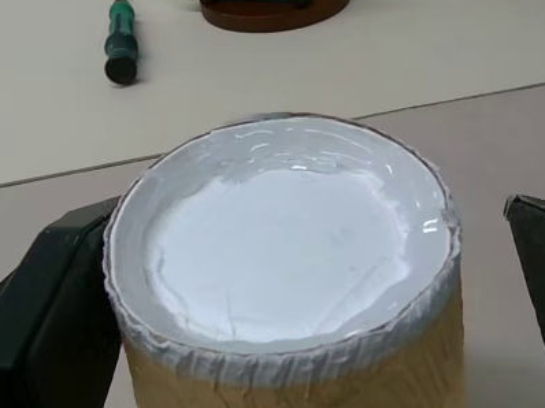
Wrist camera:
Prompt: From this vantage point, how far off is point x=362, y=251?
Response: about 7.6 centimeters

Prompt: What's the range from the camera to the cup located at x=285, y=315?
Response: about 6.9 centimeters

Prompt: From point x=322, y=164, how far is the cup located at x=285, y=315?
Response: about 2.9 centimeters

